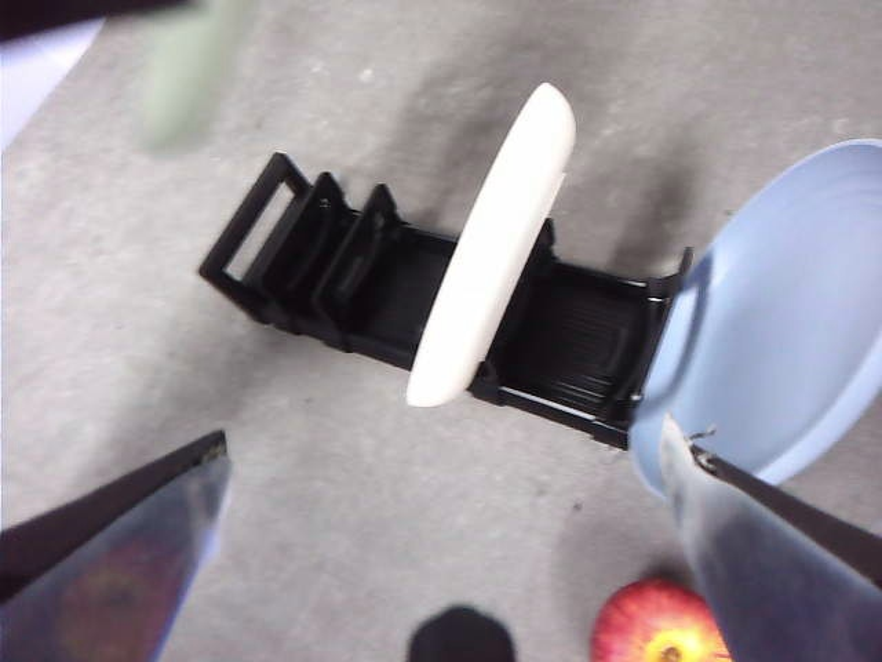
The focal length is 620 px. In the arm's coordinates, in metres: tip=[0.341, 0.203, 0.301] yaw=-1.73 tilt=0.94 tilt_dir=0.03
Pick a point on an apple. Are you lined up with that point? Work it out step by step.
Apple: pixel (660, 624)
Spot straight below the gripper: (562, 613)
Offset right in the picture ≈ 0.052 m
Offset up in the picture ≈ -0.012 m
Picture right, in the arm's axes = (cos(yaw), sin(yaw)) = (cos(-1.73), sin(-1.73)) = (-0.159, -0.987)
Picture up, in the arm's axes = (-sin(yaw), cos(yaw)) = (0.987, -0.159)
Move = offset right · picture right + offset up · picture up = 0.052 · (-0.159, -0.987) + (-0.012) · (0.987, -0.159) = (-0.020, -0.049) m
Target = tip + move = (0.341, 0.203) + (-0.020, -0.049) = (0.321, 0.154) m
Length of the move = √((-0.020)² + (-0.049)²) = 0.053 m
Lined up (within 0.02 m)? 0.053 ≥ 0.02, so no
